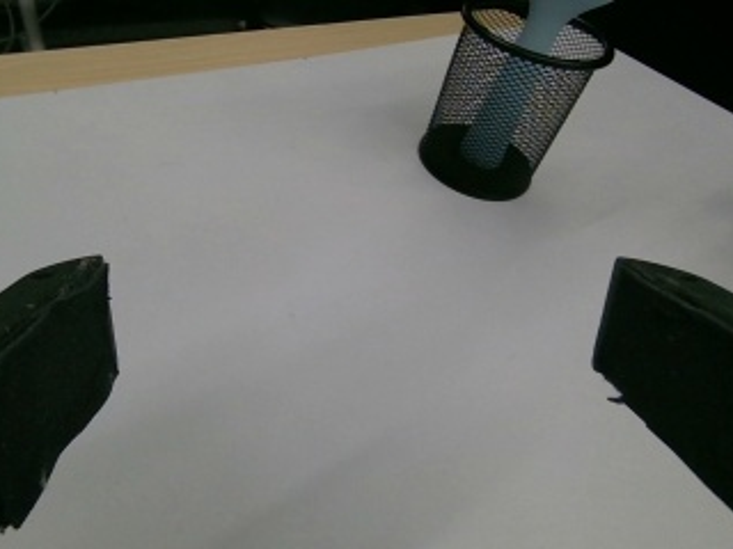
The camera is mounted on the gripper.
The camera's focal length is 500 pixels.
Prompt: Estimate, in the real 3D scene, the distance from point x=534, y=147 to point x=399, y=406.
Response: 190 millimetres

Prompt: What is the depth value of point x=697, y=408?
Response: 76 millimetres

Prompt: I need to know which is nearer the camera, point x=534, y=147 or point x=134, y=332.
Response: point x=134, y=332

